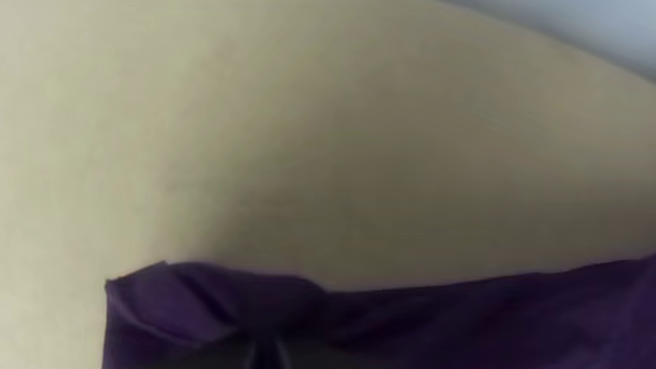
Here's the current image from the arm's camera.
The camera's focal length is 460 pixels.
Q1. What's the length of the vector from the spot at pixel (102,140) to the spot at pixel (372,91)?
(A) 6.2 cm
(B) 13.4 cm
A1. B

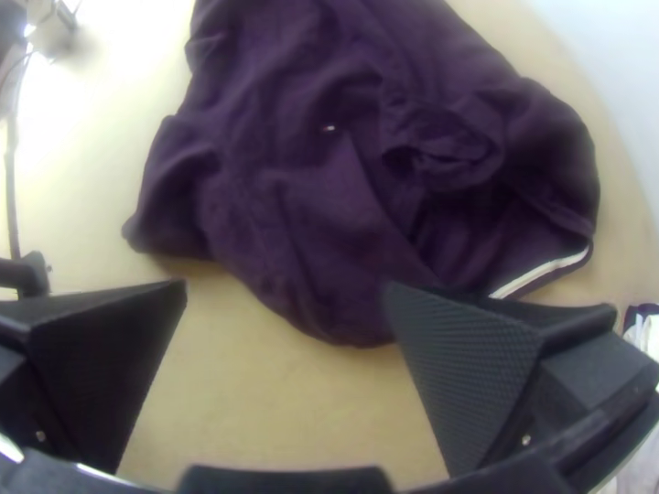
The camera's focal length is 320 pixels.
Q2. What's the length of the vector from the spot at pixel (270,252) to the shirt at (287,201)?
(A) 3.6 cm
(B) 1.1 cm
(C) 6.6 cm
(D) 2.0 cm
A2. A

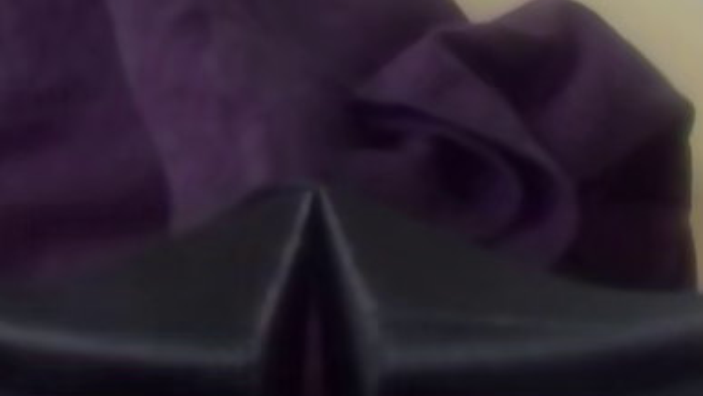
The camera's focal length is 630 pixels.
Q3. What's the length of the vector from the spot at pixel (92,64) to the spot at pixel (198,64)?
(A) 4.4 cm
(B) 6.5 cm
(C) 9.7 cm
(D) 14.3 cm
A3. A

